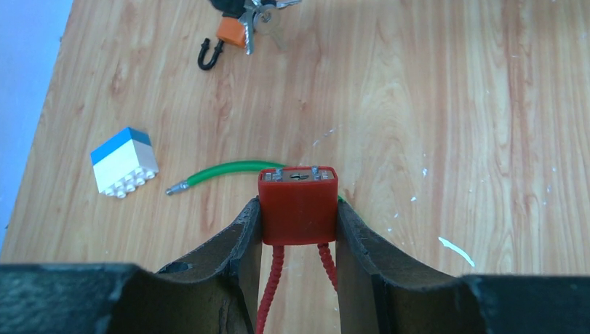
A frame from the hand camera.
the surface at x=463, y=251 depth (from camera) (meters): 0.254
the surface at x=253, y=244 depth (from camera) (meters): 0.100
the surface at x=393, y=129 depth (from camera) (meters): 0.298
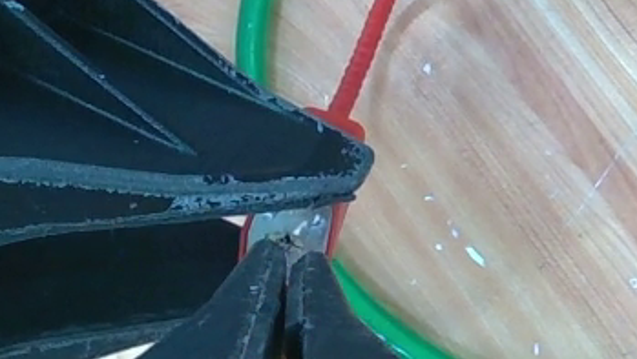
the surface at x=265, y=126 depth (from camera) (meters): 0.157
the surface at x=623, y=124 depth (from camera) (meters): 0.268
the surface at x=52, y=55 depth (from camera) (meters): 0.144
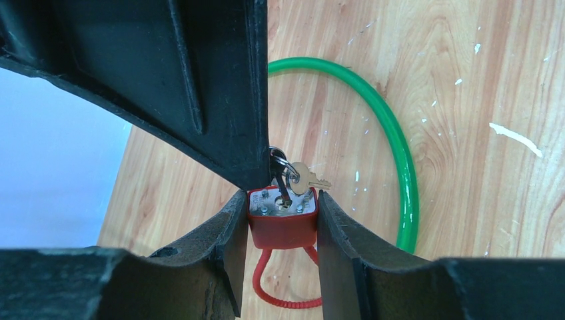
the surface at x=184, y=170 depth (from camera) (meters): 0.403
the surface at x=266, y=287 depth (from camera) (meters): 0.266
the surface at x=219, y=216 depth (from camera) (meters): 0.105
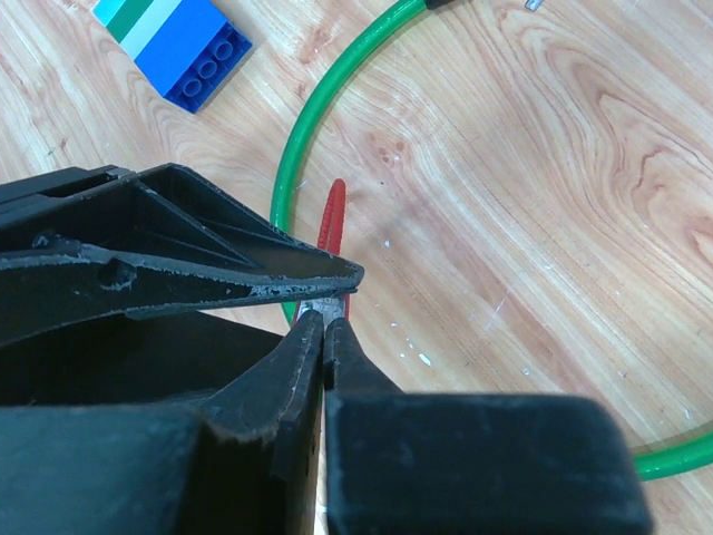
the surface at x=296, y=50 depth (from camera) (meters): 0.311
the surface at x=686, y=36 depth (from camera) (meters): 0.242
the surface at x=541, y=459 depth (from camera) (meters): 0.031
